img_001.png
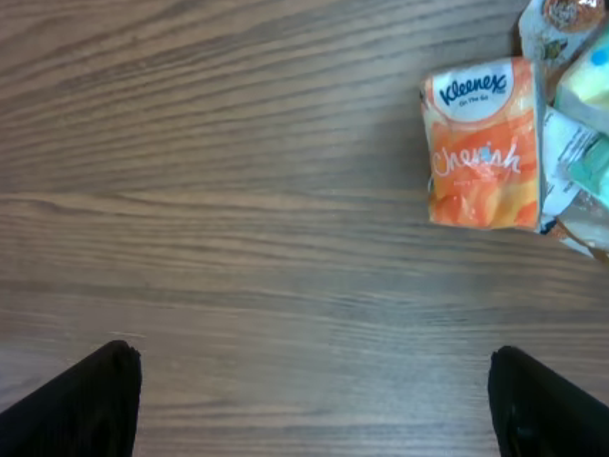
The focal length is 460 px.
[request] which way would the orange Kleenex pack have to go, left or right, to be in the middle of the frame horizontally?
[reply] Left.
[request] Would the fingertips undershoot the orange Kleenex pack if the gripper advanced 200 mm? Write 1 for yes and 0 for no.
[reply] 0
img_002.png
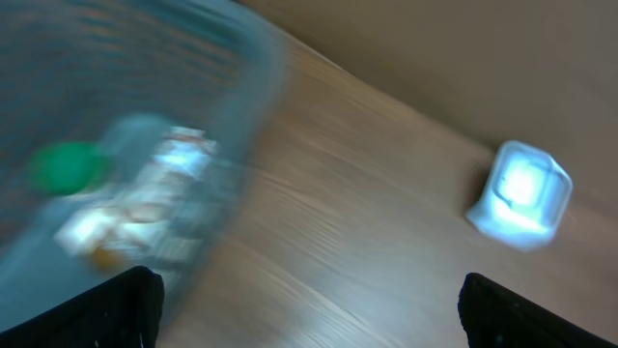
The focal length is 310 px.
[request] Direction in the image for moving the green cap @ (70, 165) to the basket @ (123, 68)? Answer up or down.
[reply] Up.
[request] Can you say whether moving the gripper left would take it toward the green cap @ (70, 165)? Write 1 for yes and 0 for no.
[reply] 1
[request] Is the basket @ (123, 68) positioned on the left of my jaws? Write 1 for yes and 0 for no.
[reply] 1
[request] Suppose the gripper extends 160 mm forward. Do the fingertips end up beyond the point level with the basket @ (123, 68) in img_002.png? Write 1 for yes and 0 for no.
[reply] 0
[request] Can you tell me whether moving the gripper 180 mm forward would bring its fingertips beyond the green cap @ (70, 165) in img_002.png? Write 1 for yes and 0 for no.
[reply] 0
